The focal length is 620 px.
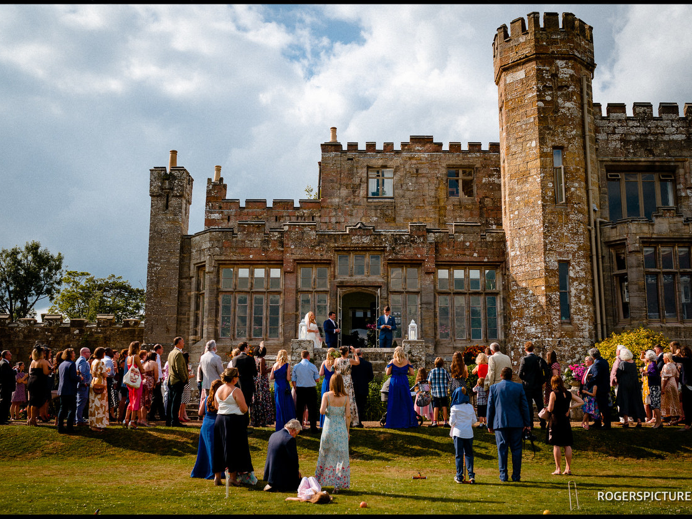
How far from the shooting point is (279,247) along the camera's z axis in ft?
72.5

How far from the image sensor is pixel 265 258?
2199cm

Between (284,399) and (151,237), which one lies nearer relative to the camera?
(284,399)

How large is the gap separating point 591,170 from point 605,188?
1710 mm

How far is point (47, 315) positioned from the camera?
82.7 ft

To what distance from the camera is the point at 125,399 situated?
50.0 feet

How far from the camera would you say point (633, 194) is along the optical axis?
906 inches

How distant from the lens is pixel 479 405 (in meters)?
14.0

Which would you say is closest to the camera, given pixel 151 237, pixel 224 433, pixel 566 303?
pixel 224 433

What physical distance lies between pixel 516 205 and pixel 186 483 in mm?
15226

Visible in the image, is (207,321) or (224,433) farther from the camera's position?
(207,321)

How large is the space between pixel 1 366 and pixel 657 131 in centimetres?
2241

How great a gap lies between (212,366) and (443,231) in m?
11.7

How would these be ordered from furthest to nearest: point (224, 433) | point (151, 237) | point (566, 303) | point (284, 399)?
point (151, 237), point (566, 303), point (284, 399), point (224, 433)

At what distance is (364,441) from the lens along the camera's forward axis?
1296 cm

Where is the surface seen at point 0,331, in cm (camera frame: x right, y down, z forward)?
(-1384, 287, 2532)

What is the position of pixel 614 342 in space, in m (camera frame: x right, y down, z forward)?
(8.11, 2.50, 18.73)

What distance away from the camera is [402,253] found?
21.7 metres

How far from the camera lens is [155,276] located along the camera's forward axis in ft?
76.9

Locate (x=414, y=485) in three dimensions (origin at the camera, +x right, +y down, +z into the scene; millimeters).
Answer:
(1049, 3461, 9545)

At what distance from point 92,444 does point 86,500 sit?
4.77 meters

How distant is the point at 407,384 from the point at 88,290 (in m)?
36.4

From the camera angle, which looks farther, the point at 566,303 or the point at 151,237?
the point at 151,237
